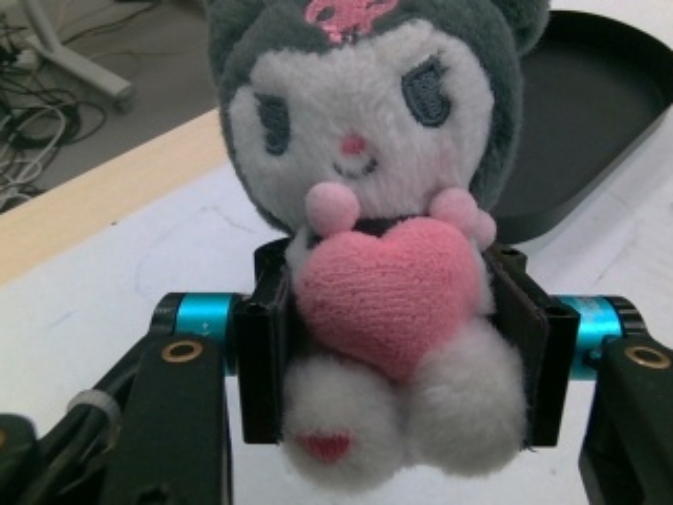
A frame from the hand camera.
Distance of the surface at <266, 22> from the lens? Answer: About 76 millimetres.
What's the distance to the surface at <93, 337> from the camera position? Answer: Estimated at 254 millimetres.
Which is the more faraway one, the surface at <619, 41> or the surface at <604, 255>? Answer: The surface at <619, 41> is the more distant one.
